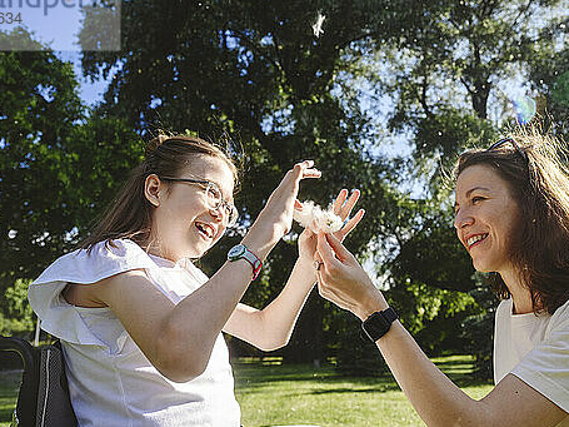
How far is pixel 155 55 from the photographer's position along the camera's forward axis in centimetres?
1338

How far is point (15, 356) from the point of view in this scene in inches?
63.8

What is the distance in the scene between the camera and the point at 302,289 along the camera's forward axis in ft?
7.56

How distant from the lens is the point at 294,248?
44.5 ft

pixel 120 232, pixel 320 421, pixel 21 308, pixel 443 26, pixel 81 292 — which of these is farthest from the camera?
pixel 21 308

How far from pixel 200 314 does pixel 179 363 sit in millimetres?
119

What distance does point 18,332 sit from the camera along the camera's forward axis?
86.2ft

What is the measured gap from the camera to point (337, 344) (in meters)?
13.9

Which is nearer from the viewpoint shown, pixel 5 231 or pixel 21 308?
pixel 5 231

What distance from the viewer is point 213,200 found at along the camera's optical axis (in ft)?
6.56

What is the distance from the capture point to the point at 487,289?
10682 mm

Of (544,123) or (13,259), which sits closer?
(544,123)

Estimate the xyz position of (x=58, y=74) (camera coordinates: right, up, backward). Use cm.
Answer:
(-463, 284, -1247)

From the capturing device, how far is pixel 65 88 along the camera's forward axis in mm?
12540

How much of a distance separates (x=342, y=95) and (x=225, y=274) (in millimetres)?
13072

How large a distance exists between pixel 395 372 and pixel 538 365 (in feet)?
1.24

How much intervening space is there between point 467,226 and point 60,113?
11.8 metres

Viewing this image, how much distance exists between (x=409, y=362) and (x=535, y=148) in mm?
989

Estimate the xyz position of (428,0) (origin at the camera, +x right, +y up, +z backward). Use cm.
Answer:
(298, 441, -1232)

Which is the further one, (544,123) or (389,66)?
(389,66)

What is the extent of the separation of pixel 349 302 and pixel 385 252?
12.5 m

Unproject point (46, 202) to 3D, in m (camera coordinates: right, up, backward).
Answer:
(-4.75, 0.23, -12.22)

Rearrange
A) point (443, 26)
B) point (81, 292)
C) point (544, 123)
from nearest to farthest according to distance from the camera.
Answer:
point (81, 292), point (544, 123), point (443, 26)
